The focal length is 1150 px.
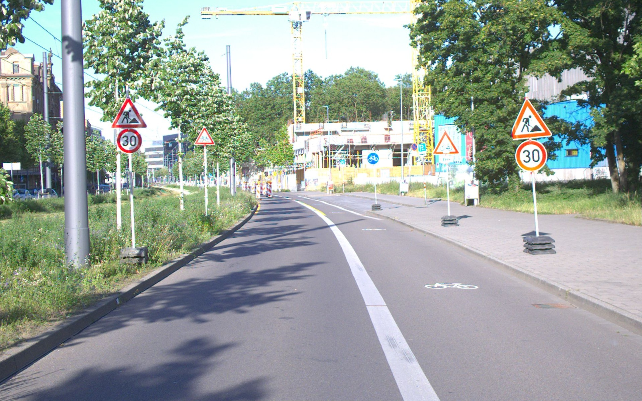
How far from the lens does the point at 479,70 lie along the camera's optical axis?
5285cm

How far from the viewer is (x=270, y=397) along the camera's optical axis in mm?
8260

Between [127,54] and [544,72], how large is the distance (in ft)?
89.7

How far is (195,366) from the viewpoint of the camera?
957 cm

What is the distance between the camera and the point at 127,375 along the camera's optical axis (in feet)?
29.7

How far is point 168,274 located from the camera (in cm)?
1760

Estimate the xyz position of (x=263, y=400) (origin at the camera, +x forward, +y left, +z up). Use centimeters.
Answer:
(811, 39, -143)

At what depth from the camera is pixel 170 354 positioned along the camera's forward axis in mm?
10279

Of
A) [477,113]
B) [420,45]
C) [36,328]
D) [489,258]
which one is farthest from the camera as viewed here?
[420,45]

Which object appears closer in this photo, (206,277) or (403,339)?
(403,339)

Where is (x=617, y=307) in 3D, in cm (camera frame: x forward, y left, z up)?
(1298, -338, -125)

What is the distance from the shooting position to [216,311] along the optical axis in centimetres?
1349

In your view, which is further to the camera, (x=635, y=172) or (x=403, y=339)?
(x=635, y=172)

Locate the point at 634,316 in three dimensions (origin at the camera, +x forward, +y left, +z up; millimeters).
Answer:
(12141, -3347, -1263)

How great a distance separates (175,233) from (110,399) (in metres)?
15.5

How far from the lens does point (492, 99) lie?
182 ft

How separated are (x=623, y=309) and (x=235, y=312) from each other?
442 cm

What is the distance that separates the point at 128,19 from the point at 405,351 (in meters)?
13.9

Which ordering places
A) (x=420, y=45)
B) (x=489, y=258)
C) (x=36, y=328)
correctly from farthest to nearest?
(x=420, y=45) > (x=489, y=258) > (x=36, y=328)

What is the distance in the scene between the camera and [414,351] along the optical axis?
10.6m

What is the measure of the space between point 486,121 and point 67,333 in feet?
139

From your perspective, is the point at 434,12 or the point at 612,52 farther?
the point at 434,12

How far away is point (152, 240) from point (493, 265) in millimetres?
6453
